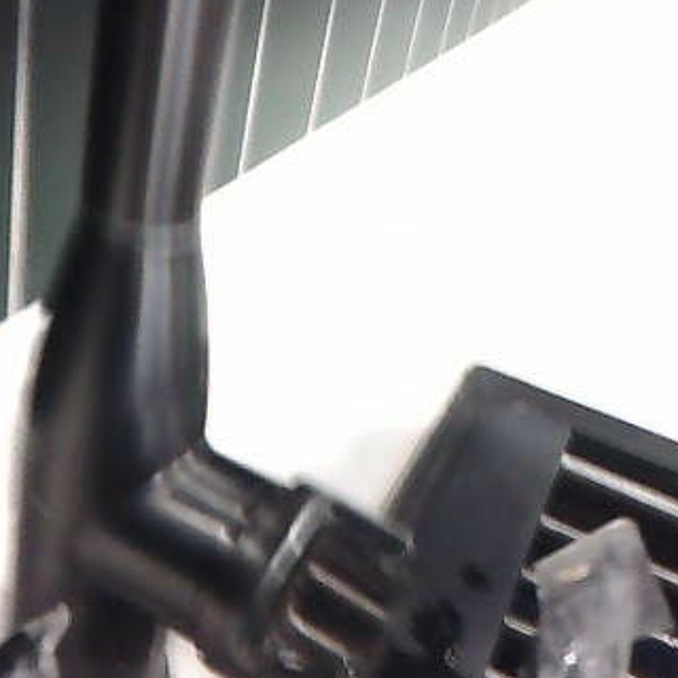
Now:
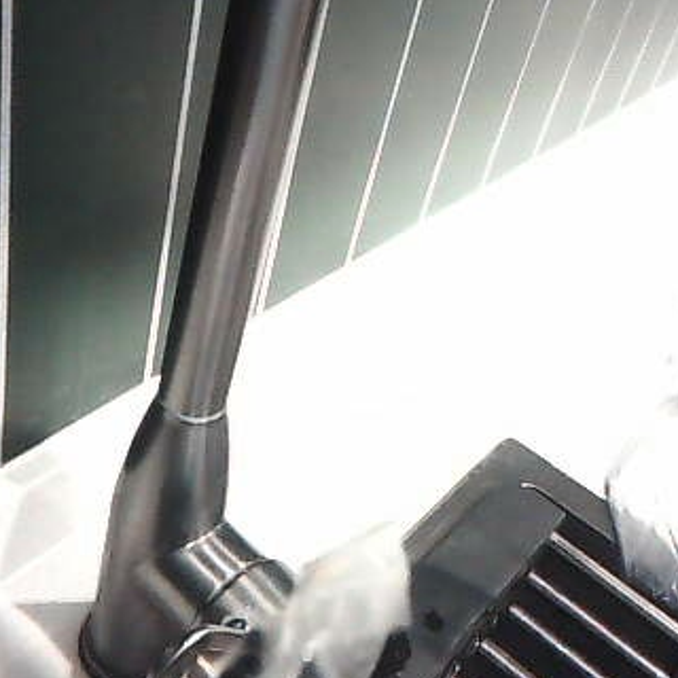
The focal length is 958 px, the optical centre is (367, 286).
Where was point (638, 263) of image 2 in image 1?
[534, 187]
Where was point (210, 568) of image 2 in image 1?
[202, 512]
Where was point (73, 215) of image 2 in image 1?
out of view
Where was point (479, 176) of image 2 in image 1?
[361, 90]
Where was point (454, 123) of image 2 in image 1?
[337, 4]
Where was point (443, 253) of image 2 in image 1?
[341, 176]
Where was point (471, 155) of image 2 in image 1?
[354, 56]
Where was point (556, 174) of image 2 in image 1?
[432, 98]
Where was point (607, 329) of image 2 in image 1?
[529, 248]
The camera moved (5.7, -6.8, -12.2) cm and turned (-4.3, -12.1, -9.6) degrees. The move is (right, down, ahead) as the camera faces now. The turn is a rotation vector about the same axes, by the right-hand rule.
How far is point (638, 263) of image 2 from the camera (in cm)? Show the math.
Match in image 1: (534, 187)
Lens distortion: small
Corrected for the turn = (534, 187) rotated by (4.3, 12.1, 9.6) degrees = (778, 154)
Disparity in x = 778 − 638 = 140 px
Pixels from centre = 778 − 367 = 411 px
Depth = (focal length × move right − pixels from centre × move ahead) / disparity = (958 × 5.7 − 411 × (-12.2)) / 140 = (5460.6 − (-5014.2)) / 140 = 10474.8 / 140 = 74.8 cm
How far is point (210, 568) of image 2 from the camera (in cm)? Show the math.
Match in image 1: (202, 512)
Lens distortion: small
Corrected for the turn = (202, 512) rotated by (4.3, 12.1, 9.6) degrees = (378, 421)
Disparity in x = 378 − 210 = 168 px
Pixels from centre = 378 − 367 = 11 px
Depth = (focal length × move right − pixels from centre × move ahead) / disparity = (958 × 5.7 − 11 × (-12.2)) / 168 = (5460.6 − (-134.2)) / 168 = 5594.8 / 168 = 33.3 cm
